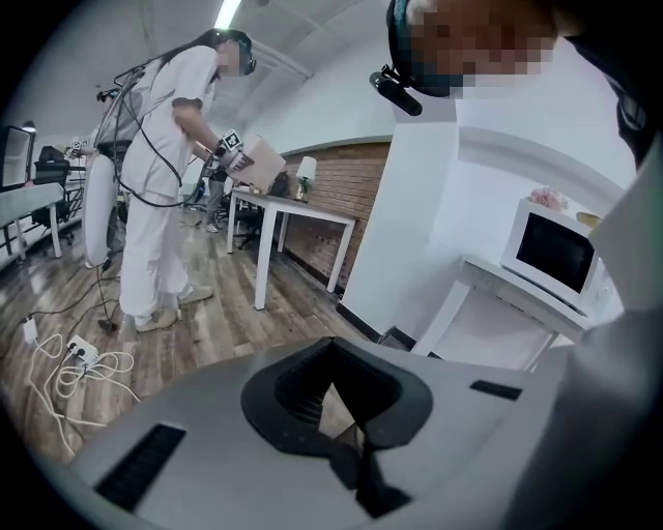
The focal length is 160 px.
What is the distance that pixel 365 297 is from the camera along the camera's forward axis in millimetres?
1067

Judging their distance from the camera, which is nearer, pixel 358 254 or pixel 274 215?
pixel 274 215

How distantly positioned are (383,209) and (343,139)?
86.1 cm

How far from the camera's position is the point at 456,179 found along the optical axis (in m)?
0.74

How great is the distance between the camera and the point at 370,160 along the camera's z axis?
1.18 meters

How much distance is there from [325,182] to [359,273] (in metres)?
1.10

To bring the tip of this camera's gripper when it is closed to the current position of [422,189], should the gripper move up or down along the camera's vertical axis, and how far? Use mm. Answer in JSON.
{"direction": "up", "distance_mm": 464}

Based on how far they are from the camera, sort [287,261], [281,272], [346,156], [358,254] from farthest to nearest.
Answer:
[287,261] > [281,272] > [346,156] > [358,254]

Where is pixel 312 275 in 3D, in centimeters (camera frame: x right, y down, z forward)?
(-20.6, 15.0, 178.3)

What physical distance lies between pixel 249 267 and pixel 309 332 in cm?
103.6

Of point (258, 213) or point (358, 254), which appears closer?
point (358, 254)

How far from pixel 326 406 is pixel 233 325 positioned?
692mm

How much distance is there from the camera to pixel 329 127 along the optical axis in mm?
1304

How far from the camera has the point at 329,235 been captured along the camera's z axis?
5.135ft

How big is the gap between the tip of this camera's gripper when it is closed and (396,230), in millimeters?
904

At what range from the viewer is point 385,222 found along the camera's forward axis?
930mm

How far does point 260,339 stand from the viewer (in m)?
0.81

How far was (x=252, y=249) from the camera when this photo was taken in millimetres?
2052

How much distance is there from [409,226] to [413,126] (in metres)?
0.66

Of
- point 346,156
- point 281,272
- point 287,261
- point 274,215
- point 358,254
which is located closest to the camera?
point 274,215

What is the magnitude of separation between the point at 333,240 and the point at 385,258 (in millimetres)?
700

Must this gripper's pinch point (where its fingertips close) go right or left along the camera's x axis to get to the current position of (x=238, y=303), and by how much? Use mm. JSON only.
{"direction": "left", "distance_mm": 673}

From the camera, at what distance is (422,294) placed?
3.075ft

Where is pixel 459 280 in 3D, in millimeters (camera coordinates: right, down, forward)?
(380, 50, 382)

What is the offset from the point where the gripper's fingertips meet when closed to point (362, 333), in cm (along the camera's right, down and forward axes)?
(22.4, 46.5, 95.9)

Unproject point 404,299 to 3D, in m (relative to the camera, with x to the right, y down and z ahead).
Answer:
(0.445, 0.221, 0.873)

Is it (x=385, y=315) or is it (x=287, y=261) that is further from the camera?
(x=287, y=261)
